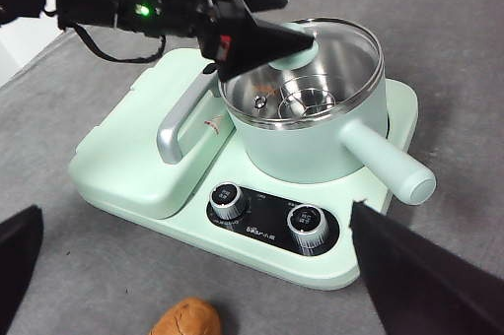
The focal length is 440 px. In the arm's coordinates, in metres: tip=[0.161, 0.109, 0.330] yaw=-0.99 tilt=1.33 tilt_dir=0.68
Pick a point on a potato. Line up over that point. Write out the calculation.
Potato: at (183, 325)
Spot straight below the gripper: below the picture
Gap right in the picture ≈ -0.113 m
Gap up in the picture ≈ 0.120 m
Picture right, in the arm's axes = (cos(yaw), sin(yaw)) = (cos(-0.99), sin(-0.99)) = (0.549, -0.836)
Picture up, in the arm's axes = (-sin(yaw), cos(yaw)) = (0.836, 0.549)
Move = gap right · picture right + gap up · picture up = -0.113 · (0.549, -0.836) + 0.120 · (0.836, 0.549) = (0.038, 0.160) m
New position = tip + move = (0.161, 0.109) + (0.038, 0.160) = (0.199, 0.269) m
Length of the move = √(0.038² + 0.160²) = 0.164 m
Lined up to begin with (within 0.02 m)? 0.164 ≥ 0.02, so no
